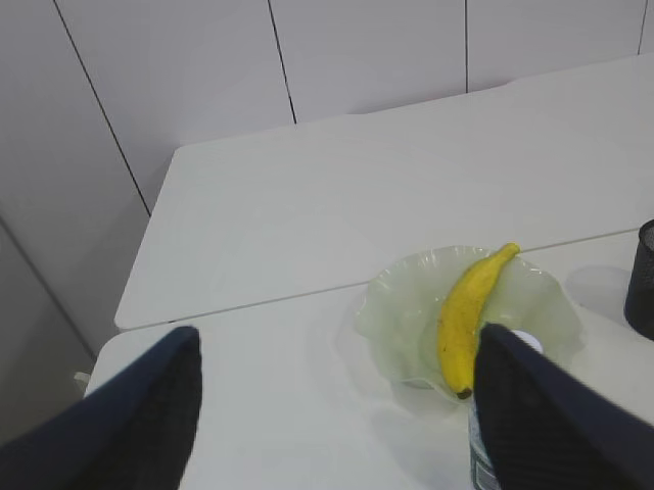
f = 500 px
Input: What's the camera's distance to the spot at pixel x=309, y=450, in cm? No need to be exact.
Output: 48
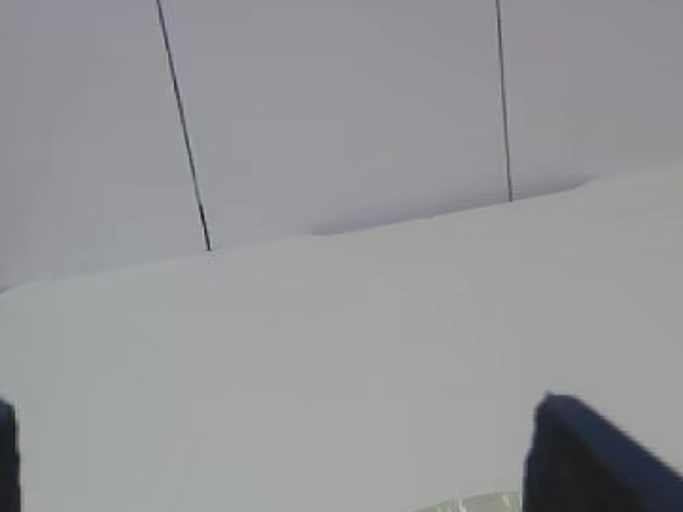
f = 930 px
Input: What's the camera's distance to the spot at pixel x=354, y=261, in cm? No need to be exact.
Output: 112
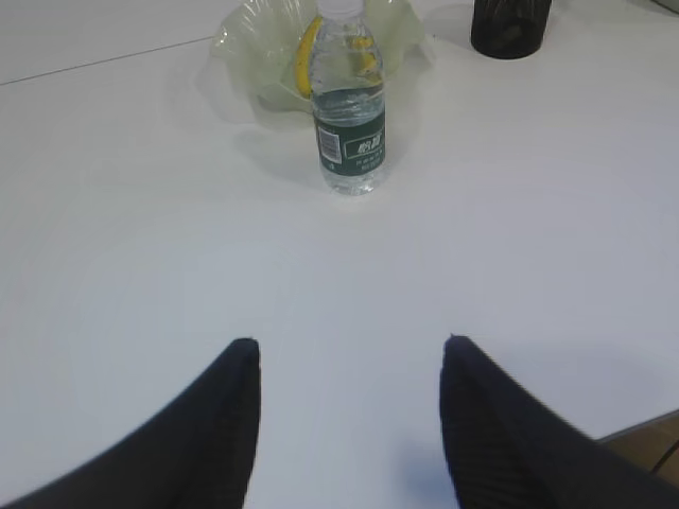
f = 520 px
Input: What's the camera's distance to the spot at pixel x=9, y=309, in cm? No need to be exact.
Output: 42
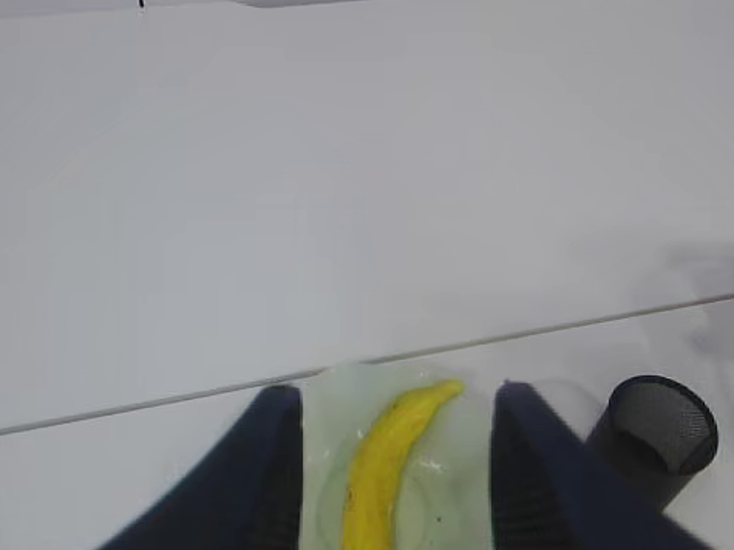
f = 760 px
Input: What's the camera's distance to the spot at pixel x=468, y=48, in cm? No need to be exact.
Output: 101
